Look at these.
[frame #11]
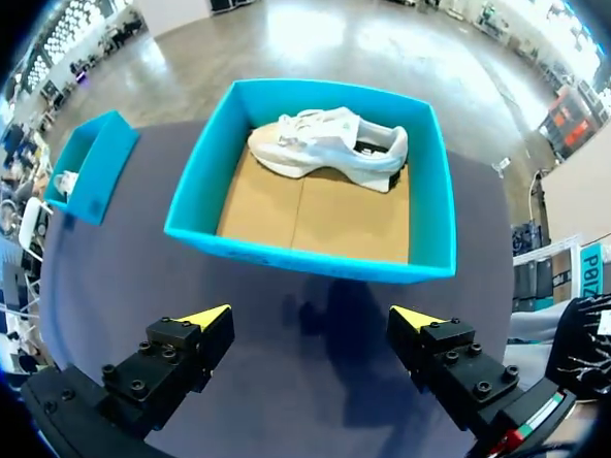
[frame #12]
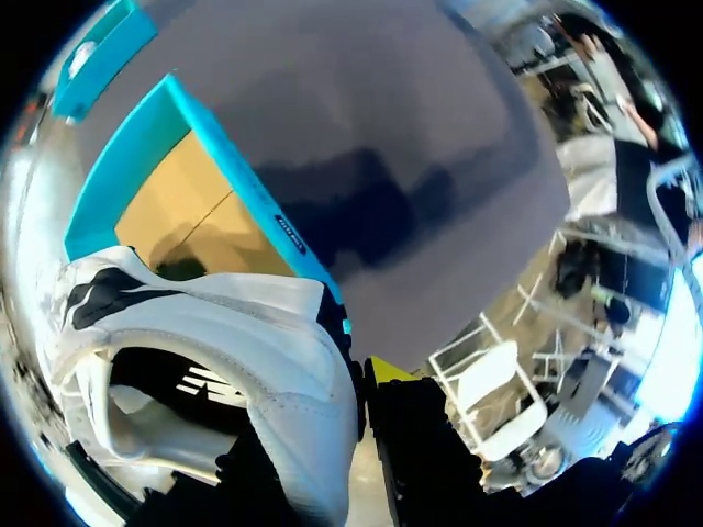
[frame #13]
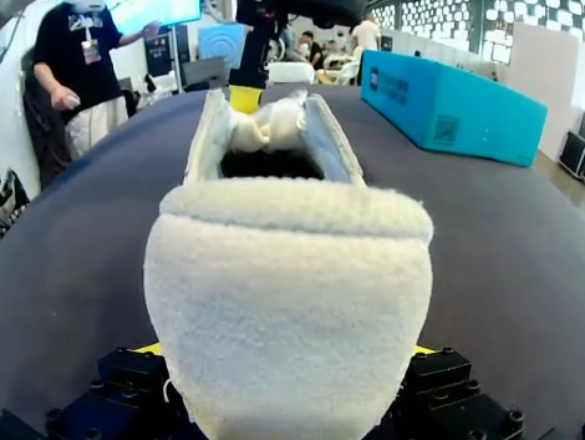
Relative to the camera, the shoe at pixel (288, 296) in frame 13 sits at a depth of 5.1cm.
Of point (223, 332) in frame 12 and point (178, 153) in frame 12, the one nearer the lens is point (223, 332) in frame 12.
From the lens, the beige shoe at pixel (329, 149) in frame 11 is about 31.5cm away.
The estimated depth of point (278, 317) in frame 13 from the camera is 5.2cm.
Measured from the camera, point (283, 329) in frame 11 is 33.2cm away.
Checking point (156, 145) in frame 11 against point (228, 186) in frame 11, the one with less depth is point (228, 186) in frame 11.
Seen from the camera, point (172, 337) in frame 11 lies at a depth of 6.5cm.
